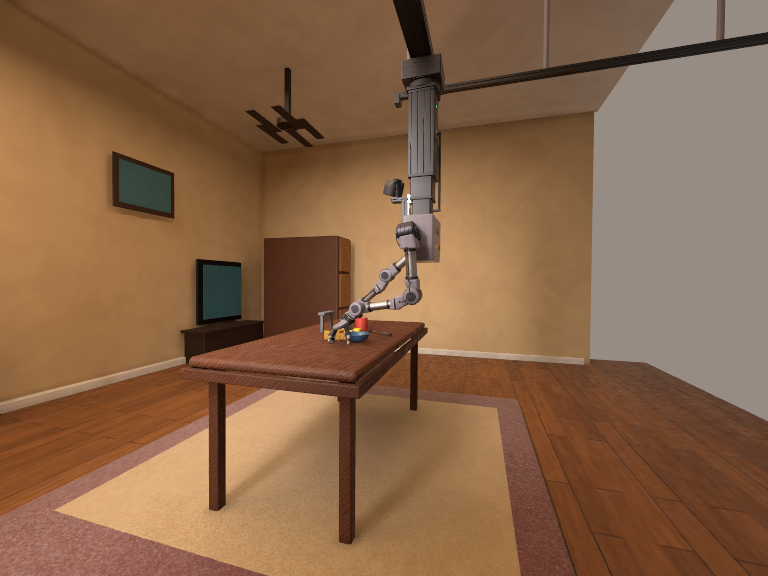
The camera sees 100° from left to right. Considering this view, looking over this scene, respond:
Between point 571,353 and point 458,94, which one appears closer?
point 458,94

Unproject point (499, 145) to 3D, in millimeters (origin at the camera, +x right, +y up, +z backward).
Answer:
(1741, 2148, -4897)

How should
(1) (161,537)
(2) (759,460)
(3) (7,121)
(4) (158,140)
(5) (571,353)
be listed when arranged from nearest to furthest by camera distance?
1. (1) (161,537)
2. (2) (759,460)
3. (3) (7,121)
4. (4) (158,140)
5. (5) (571,353)

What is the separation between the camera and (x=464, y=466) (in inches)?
77.47

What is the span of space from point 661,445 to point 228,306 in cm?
528.8

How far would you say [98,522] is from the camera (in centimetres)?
149.3

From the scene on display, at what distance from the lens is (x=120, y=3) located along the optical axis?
9.293 feet

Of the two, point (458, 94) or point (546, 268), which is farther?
point (546, 268)

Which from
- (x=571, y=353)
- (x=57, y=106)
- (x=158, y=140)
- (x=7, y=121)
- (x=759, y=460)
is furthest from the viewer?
(x=571, y=353)

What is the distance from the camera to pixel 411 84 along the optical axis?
1.874m

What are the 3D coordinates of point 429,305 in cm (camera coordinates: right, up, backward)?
(73.3, -28.2, -523.2)

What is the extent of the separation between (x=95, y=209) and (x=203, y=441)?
2.898m

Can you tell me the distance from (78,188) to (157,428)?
2.636 metres

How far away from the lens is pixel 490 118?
15.659ft

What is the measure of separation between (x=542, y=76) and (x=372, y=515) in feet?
8.719

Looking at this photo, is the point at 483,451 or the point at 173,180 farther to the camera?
the point at 173,180

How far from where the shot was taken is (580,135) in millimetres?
4593

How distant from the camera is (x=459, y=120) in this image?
190.46 inches

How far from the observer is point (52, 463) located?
2.010 m

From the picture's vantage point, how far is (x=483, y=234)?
498.2 cm

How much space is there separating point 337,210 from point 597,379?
4.510 m

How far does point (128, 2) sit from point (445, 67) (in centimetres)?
302.5

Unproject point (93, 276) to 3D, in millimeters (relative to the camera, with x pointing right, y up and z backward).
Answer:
(-3087, 122, -3451)
